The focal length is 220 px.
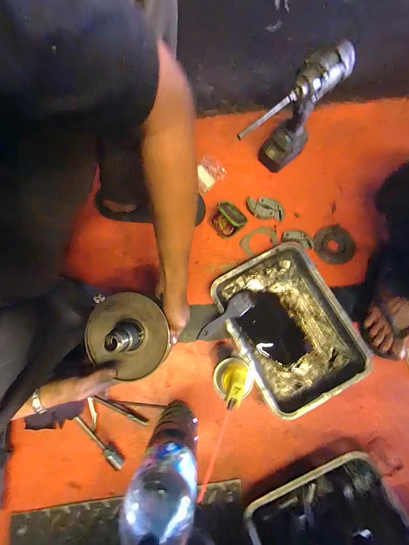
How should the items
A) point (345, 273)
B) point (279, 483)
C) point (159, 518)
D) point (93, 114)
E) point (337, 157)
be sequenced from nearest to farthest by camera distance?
point (93, 114), point (159, 518), point (279, 483), point (345, 273), point (337, 157)

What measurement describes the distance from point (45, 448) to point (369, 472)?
0.684m

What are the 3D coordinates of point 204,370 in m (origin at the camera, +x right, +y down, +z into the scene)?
(0.000, 0.234, 0.517)

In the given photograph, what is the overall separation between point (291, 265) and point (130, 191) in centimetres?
42.8

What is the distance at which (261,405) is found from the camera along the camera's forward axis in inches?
19.73

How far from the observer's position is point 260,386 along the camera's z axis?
0.478 m

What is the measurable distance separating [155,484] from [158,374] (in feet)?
0.820

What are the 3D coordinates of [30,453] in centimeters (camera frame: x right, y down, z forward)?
(-38.2, 39.9, 47.6)

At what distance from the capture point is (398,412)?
0.491m

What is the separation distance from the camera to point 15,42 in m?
0.124

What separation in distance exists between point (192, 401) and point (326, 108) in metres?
0.919

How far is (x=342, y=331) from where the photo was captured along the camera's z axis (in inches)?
20.51

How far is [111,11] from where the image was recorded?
0.147 metres

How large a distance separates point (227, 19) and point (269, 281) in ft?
1.873

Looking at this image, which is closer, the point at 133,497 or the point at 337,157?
the point at 133,497

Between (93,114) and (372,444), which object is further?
(372,444)

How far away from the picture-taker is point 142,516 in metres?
0.238

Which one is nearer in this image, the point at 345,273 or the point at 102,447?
the point at 102,447

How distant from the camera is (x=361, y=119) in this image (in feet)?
2.102

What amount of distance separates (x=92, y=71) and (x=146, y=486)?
42.7cm

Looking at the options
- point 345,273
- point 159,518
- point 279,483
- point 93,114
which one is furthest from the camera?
point 345,273

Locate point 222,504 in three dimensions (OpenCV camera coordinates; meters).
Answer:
(0.038, 0.489, 0.456)

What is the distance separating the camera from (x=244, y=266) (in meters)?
0.529
